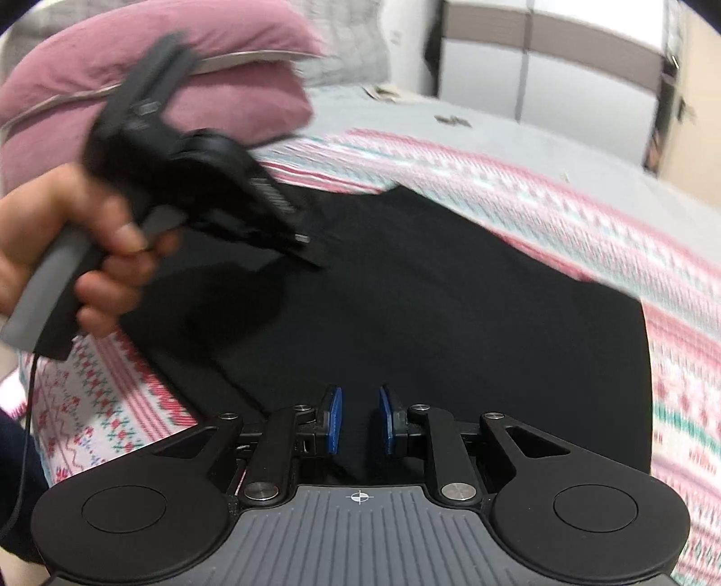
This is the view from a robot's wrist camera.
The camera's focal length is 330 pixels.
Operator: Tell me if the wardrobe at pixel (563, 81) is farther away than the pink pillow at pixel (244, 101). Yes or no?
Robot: yes
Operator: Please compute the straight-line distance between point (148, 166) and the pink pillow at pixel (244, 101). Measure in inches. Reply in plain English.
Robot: The estimated distance from the pink pillow at pixel (244, 101) to point (148, 166) is 19.4 inches.
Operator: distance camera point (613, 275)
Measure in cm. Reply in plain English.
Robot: From the viewpoint of this photo, point (613, 275) is 28.7 centimeters away.
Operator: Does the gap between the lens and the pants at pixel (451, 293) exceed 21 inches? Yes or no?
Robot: no
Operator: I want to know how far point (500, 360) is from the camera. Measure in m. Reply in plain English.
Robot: Looking through the camera, point (500, 360) is about 0.182 meters away.
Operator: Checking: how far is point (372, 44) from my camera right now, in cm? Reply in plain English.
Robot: Along the camera's viewing axis, point (372, 44) is 129.4 centimeters out.
